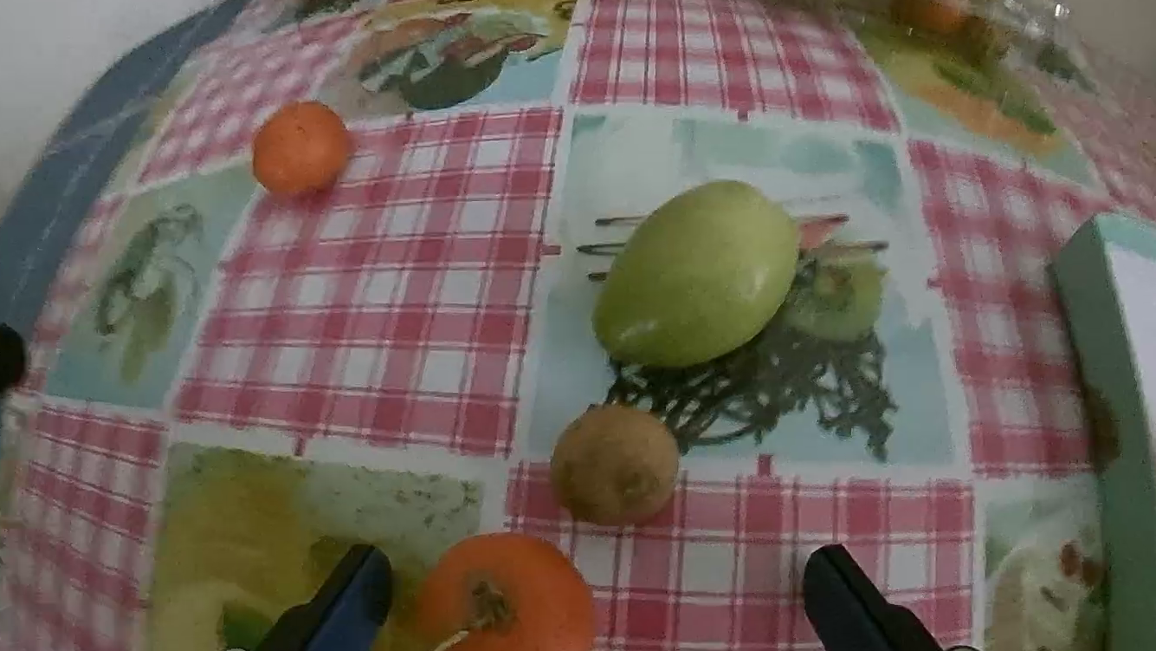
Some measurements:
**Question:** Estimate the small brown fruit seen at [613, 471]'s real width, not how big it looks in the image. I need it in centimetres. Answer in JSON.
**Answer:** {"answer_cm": 2.6}

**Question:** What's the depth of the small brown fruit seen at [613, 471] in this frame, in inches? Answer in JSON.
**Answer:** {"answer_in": 4.1}

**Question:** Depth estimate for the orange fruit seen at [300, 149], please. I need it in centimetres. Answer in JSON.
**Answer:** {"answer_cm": 14.5}

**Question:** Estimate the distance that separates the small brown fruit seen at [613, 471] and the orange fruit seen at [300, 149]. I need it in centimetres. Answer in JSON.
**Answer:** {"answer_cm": 14.9}

